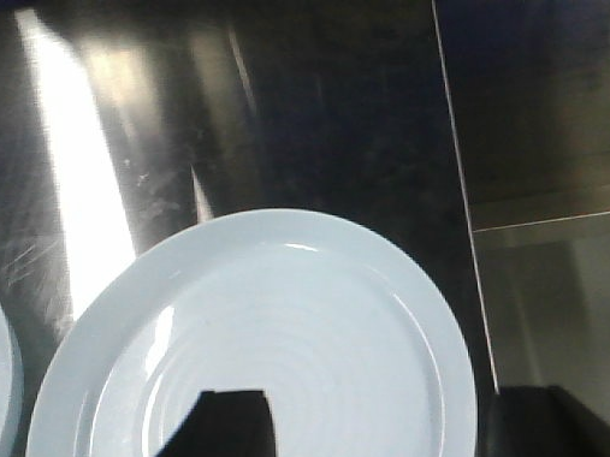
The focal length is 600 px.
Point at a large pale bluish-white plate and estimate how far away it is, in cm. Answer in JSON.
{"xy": [296, 306], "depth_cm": 28.0}
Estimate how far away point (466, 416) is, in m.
0.235
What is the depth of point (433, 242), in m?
0.287
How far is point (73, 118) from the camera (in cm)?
37.1
